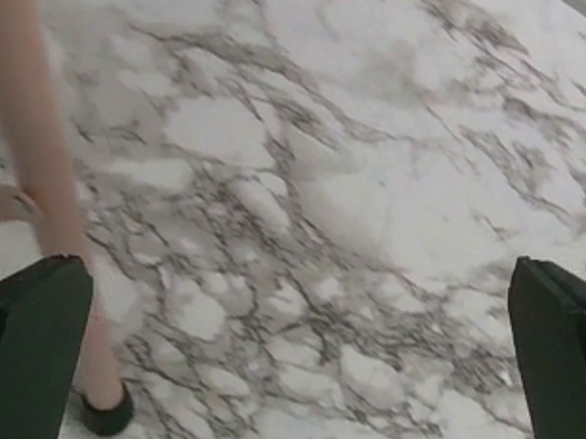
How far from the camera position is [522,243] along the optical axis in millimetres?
445

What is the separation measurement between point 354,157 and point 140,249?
13.4 centimetres

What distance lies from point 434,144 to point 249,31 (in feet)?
0.420

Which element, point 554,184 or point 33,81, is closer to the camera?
point 33,81

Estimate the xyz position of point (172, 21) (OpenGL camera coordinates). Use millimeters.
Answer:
(-65, 106, -401)

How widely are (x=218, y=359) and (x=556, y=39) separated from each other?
1.156 feet

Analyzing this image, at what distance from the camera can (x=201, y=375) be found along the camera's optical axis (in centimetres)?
33.9

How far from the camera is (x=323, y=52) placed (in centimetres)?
43.6

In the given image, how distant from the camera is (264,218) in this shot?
381 mm

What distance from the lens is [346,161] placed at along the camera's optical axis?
41.4 cm

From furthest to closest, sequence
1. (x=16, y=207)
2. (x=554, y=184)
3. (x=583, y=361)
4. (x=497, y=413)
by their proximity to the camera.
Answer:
(x=554, y=184) > (x=497, y=413) > (x=16, y=207) > (x=583, y=361)

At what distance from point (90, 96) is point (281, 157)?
0.332 ft

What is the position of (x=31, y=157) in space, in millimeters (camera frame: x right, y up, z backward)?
(-60, 14, -173)

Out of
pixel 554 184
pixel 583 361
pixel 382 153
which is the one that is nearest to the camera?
pixel 583 361

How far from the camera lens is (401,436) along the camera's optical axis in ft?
1.206

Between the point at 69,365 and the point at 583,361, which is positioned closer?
the point at 583,361

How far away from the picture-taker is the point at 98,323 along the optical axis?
0.247 metres

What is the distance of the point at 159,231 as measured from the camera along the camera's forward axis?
14.01 inches

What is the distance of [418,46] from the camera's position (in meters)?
0.471

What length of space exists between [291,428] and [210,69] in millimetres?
188

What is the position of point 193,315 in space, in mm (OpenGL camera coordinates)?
(-45, -44, -348)

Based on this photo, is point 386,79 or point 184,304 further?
point 386,79

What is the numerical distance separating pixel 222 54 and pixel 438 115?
0.139 metres
